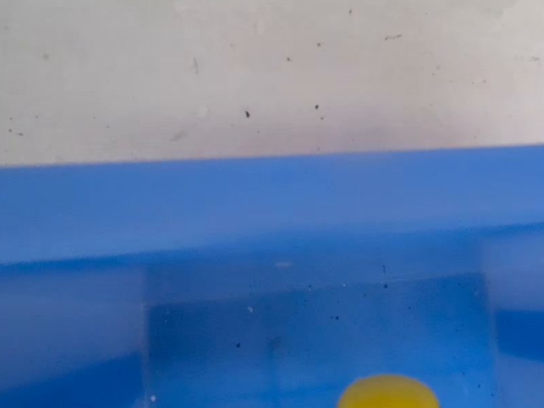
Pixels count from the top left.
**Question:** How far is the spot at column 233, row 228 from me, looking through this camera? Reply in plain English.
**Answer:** It's 6.4 cm away.

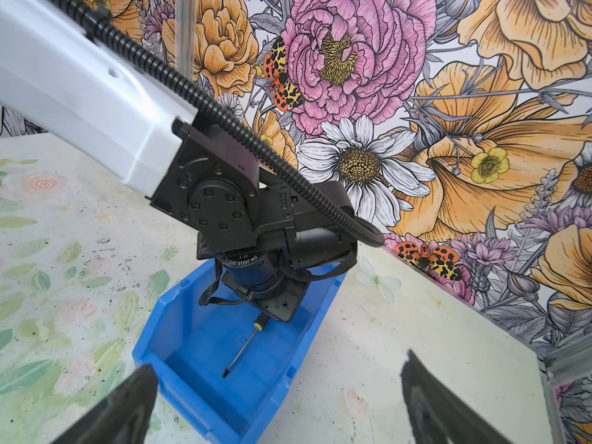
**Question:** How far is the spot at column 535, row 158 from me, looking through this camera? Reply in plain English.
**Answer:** It's 47.4 cm away.

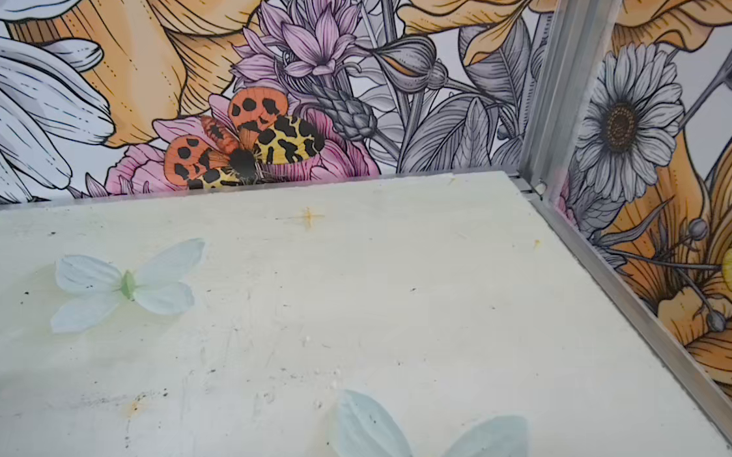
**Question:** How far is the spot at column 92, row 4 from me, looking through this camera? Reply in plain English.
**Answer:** It's 36.5 cm away.

